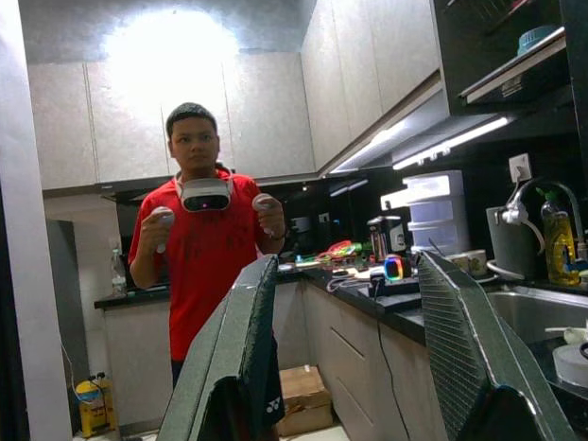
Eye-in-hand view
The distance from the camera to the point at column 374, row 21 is 1.3 m.
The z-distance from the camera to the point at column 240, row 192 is 1.2 m.
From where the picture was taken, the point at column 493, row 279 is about 1.2 m away.
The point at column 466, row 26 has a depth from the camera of 0.9 m.
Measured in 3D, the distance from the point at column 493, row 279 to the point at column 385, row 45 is 0.8 m.
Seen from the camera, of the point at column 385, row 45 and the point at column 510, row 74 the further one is the point at column 385, row 45.
